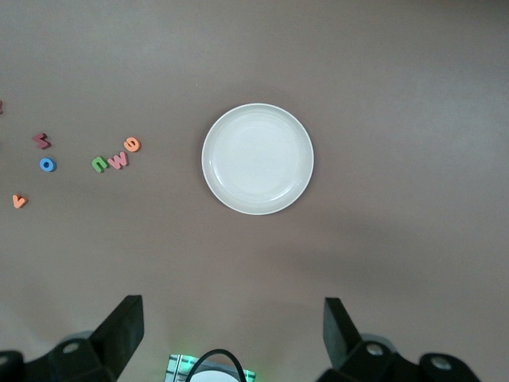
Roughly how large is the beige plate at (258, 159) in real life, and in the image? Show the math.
Real span ≈ 20.4 cm
Edges: (201, 159), (314, 159)
Apparent span = 314 − 201 = 113 px
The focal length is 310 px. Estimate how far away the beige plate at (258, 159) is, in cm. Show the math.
Distance from the camera = focal length × real span / apparent span = 310 × 20.4 / 113 = 56.0 cm
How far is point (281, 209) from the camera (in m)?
0.573
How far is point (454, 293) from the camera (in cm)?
63.1
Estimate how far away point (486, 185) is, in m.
0.575
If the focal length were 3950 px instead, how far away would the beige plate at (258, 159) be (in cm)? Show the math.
Distance from the camera = focal length × real span / apparent span = 3950 × 20.4 / 113 = 713.1 cm
